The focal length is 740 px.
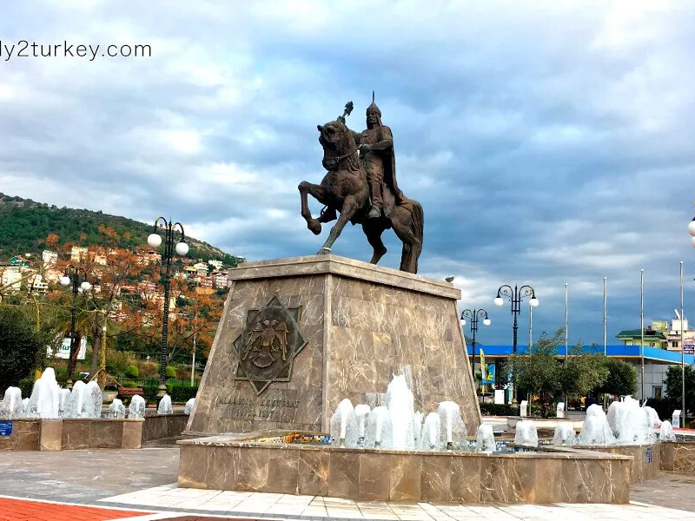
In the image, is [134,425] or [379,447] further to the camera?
[134,425]

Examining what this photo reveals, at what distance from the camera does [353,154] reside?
52.4 ft

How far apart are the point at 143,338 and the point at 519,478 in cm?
4053

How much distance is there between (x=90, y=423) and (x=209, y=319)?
3054 centimetres

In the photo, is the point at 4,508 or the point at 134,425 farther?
the point at 134,425

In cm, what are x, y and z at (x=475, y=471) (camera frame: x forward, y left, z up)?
(908, -157, -258)

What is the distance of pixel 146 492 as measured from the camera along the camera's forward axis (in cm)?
898

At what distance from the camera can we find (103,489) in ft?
30.0

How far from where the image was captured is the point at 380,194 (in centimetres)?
1681

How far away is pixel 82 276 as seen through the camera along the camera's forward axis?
42215mm

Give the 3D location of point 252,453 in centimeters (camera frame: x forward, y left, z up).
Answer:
(933, 119, -242)

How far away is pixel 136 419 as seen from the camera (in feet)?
49.0

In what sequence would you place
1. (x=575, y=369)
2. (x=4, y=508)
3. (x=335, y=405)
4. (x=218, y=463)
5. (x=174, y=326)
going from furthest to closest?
1. (x=174, y=326)
2. (x=575, y=369)
3. (x=335, y=405)
4. (x=218, y=463)
5. (x=4, y=508)

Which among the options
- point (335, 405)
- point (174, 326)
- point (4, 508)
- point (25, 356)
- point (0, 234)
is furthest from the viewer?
point (0, 234)

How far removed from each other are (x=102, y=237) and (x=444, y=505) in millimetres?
40253

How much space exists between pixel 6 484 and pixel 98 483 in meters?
1.09

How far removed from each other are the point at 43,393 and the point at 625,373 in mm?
45835

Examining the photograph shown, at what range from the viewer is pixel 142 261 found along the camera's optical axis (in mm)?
42319

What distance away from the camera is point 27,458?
12.4 m

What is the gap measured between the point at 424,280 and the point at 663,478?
20.4 feet

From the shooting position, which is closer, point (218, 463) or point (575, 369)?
point (218, 463)

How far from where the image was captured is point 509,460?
9.20 metres

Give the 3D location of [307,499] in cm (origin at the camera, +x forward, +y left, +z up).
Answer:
(878, 48, -283)
